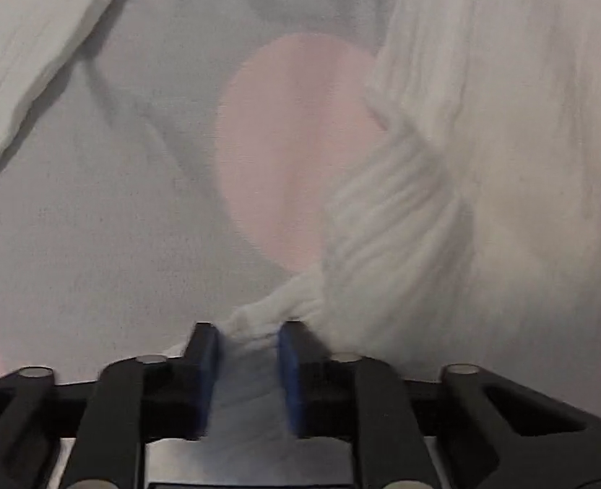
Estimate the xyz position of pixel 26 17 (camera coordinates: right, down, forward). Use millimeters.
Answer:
(-115, -95, 193)

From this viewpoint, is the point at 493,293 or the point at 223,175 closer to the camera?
the point at 493,293

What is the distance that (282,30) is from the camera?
0.17 m

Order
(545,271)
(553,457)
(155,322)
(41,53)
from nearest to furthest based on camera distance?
(553,457) < (545,271) < (155,322) < (41,53)

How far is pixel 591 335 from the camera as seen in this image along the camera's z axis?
0.441ft

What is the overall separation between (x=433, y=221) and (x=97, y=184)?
0.11 m

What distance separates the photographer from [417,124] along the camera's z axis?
0.15 metres

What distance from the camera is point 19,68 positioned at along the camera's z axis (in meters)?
0.19

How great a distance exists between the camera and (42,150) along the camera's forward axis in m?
0.18

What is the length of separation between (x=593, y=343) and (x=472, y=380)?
63 millimetres

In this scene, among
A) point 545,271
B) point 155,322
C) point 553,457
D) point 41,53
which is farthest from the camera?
point 41,53

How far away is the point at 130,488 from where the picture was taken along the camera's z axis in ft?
0.20

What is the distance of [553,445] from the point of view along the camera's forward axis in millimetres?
70

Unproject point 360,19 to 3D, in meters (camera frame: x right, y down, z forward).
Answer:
(0.020, -0.070, 0.159)

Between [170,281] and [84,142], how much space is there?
0.06 metres

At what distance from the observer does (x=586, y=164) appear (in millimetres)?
140

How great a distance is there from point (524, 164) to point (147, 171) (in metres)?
0.12

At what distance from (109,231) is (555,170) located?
140 mm

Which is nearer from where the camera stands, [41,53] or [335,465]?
[335,465]

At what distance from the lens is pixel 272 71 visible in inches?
6.43

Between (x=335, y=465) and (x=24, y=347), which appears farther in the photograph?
(x=24, y=347)

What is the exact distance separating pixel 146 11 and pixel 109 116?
0.138 feet

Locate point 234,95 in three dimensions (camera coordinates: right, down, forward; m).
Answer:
(-0.021, -0.047, 0.165)
